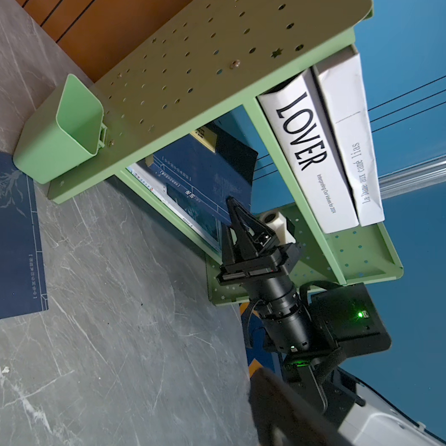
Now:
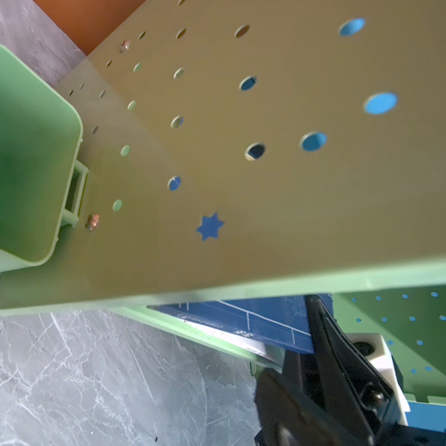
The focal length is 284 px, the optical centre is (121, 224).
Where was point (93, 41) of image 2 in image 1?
[95, 72]
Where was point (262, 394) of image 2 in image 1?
on the gripper
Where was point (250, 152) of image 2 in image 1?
[163, 107]
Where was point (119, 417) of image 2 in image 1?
[120, 283]
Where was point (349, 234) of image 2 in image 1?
[180, 118]
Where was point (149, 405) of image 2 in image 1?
[136, 285]
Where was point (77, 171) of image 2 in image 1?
[102, 127]
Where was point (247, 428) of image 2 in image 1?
[205, 330]
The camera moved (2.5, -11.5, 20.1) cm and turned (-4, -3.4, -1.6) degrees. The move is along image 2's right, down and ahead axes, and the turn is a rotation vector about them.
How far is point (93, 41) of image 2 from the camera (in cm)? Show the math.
In image 1: (95, 72)
Lens distortion: small, but non-square pixels can throw off triangulation
Estimated depth ≈ 35.7 cm
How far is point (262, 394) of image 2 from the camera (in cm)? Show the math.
In image 1: it moves with the camera, so can't triangulate
Estimated depth ≈ 9.3 cm
